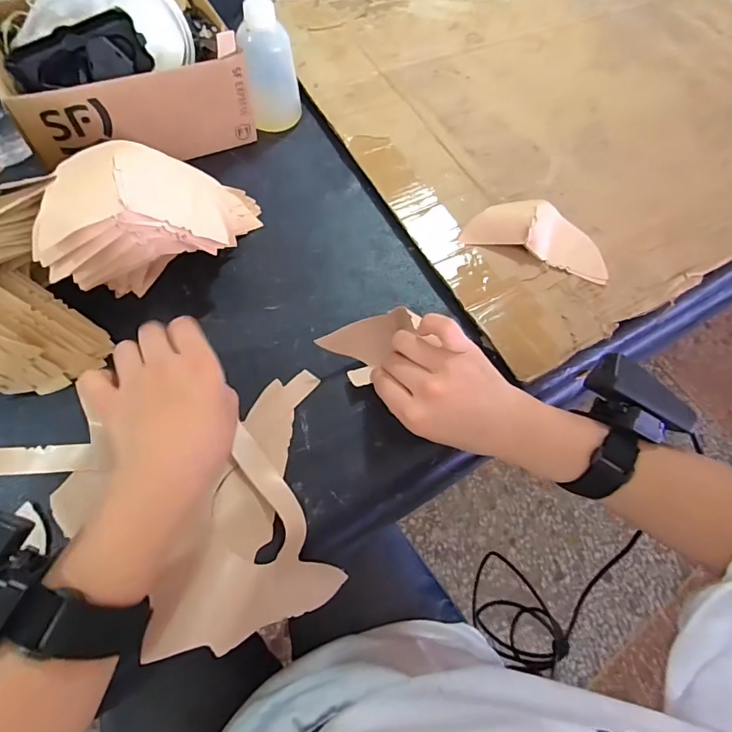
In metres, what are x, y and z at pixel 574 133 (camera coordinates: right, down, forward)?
(0.252, -0.280, 0.504)

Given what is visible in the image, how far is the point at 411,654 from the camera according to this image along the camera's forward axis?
0.41m

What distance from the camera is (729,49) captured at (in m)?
0.62

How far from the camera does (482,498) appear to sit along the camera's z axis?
1.11 meters

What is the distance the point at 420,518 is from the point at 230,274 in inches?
33.38

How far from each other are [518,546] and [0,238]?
1.12 metres

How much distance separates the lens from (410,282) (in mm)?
423

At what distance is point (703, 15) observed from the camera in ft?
2.12

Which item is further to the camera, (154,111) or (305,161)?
(305,161)

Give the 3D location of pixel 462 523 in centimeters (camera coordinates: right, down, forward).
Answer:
(23.3, 37.4, 108.3)

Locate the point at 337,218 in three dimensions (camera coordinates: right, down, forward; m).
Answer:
(-0.029, -0.155, 0.447)

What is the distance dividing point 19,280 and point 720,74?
885 millimetres

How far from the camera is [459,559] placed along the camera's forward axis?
1.06 meters

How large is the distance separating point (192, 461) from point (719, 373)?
162.8 centimetres

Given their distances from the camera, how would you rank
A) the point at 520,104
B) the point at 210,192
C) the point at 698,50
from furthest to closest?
1. the point at 698,50
2. the point at 520,104
3. the point at 210,192

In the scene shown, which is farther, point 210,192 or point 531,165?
point 531,165

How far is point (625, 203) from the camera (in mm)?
471

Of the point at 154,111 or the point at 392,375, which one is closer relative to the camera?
the point at 392,375

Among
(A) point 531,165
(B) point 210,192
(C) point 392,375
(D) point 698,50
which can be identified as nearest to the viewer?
(C) point 392,375

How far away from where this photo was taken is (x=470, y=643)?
453mm

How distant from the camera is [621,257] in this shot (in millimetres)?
430

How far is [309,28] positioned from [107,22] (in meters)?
0.29

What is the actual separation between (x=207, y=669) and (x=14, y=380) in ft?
1.12
